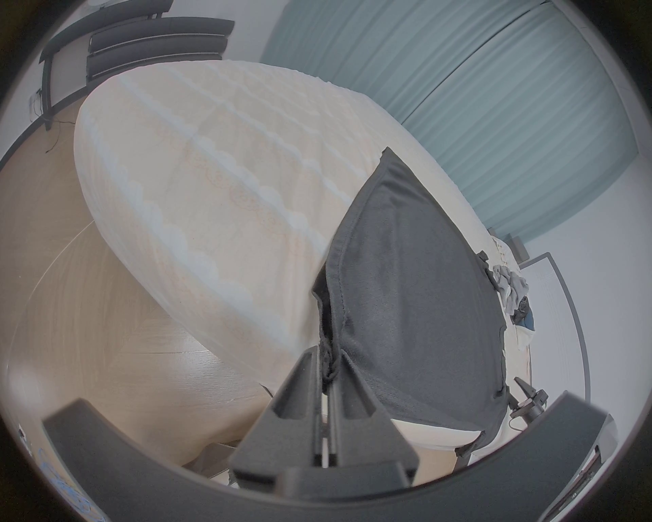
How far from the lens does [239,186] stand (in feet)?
0.41

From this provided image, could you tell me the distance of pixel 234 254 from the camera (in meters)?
0.11

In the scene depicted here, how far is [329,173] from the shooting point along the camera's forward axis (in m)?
0.20

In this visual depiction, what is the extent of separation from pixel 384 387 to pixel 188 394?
47.7cm

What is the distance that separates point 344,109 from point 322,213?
0.43 m

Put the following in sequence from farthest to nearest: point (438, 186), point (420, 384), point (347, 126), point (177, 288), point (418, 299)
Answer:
point (438, 186) > point (347, 126) > point (418, 299) > point (420, 384) > point (177, 288)

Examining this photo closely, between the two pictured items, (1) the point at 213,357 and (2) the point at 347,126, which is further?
(1) the point at 213,357

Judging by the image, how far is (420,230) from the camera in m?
0.24

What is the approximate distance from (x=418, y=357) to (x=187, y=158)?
0.27 m

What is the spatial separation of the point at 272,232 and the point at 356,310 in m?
0.09

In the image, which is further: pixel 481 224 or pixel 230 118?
pixel 481 224

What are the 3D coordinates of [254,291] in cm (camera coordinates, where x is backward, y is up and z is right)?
(-10.6, -1.9, -4.5)

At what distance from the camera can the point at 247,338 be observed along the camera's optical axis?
106 mm

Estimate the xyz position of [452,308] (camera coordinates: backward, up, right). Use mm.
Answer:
(-214, -68, 181)

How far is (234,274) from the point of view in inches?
4.05

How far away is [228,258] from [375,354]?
12.6cm

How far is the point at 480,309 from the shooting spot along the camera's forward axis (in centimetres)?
28.1

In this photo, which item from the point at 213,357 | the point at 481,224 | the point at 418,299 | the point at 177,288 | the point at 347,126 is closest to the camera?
the point at 177,288

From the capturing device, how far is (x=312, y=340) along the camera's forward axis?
114mm

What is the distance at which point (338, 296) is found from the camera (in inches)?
4.75

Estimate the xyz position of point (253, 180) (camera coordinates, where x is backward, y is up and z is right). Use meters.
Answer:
(-0.134, 0.068, -0.061)

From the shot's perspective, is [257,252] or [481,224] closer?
[257,252]

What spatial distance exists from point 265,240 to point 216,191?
0.179 feet
